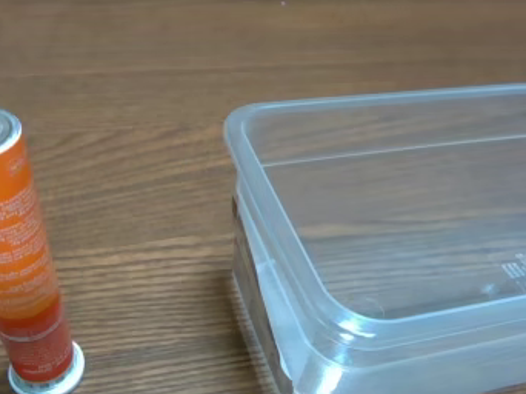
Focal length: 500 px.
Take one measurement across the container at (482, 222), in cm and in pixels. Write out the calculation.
Actual size ≈ 15.9 cm
Opposite edges: (471, 89), (493, 388)
Apparent size = √((493 − 471)² + (388 − 89)²) = 300 px
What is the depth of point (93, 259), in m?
0.29
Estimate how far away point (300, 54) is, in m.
0.49
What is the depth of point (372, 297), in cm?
28.9
